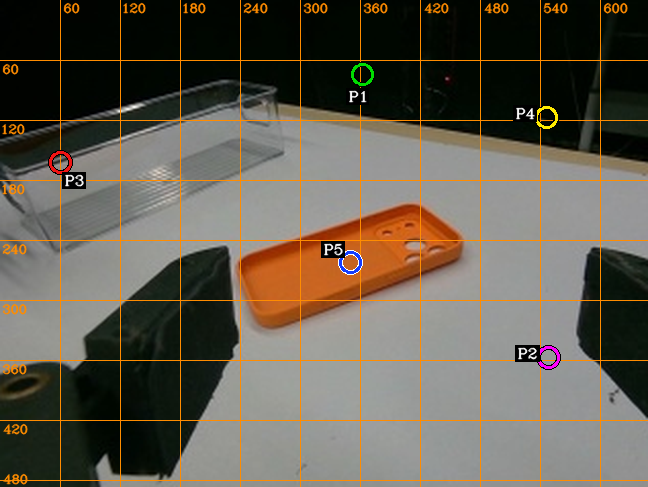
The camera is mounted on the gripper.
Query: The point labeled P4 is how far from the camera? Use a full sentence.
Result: Seen from the camera, the point labeled P4 lies at a depth of 173.6cm.
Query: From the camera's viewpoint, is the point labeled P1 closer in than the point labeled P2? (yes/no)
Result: no
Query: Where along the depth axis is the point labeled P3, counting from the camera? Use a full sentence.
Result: The picture puts the point labeled P3 at a depth of 36.1cm.
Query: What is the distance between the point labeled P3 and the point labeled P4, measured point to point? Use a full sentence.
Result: The vector from the point labeled P3 to the point labeled P4 has a length of 182.8cm.
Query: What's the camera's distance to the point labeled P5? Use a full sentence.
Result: The camera sees the point labeled P5 at a depth of 31.8cm.
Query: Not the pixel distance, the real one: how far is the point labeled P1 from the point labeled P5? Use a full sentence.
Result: The 3D distance between the point labeled P1 and the point labeled P5 comes to 159.3cm.
